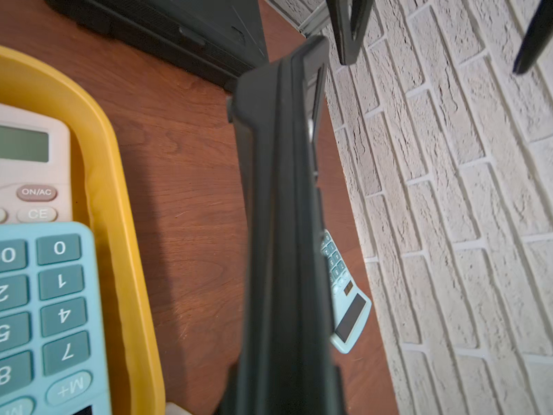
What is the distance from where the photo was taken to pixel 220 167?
0.956 feet

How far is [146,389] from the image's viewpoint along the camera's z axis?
13.9cm

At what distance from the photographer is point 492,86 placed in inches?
15.79

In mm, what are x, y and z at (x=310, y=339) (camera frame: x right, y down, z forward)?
(7, 24, 46)

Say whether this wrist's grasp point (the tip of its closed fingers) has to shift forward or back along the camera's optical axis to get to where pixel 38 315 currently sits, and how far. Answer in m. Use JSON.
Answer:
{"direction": "forward", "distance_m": 0.018}

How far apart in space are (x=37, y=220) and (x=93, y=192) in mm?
34

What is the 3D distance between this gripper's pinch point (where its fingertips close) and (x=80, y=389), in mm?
108

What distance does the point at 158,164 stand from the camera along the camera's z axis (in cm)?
23.7

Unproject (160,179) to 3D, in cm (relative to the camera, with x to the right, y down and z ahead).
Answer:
(-11.6, -2.6, 23.5)

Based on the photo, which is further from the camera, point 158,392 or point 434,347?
point 434,347

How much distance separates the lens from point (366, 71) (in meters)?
0.558

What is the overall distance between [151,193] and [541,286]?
58.0 centimetres

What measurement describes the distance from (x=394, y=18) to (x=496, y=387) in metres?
0.724

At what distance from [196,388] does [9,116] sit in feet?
0.764

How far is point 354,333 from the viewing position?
35.1cm

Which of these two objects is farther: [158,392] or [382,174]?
[382,174]

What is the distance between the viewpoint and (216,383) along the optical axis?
0.740ft

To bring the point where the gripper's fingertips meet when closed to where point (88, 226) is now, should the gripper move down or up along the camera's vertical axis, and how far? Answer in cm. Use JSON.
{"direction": "up", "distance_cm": 3.7}

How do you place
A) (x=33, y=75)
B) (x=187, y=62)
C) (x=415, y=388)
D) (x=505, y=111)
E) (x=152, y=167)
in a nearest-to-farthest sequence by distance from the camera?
(x=33, y=75) → (x=152, y=167) → (x=187, y=62) → (x=505, y=111) → (x=415, y=388)

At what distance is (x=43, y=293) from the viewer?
0.116m

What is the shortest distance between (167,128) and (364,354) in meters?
0.460

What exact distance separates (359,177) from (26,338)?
22.08 inches

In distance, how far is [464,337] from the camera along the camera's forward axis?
0.444m

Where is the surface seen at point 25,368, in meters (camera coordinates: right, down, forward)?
(-0.112, 0.067, 0.106)

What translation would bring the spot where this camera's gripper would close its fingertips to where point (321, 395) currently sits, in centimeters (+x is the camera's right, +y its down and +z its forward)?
(0.6, -1.8, -5.5)

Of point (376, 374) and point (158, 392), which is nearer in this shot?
point (158, 392)

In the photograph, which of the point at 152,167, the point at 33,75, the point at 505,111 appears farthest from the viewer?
the point at 505,111
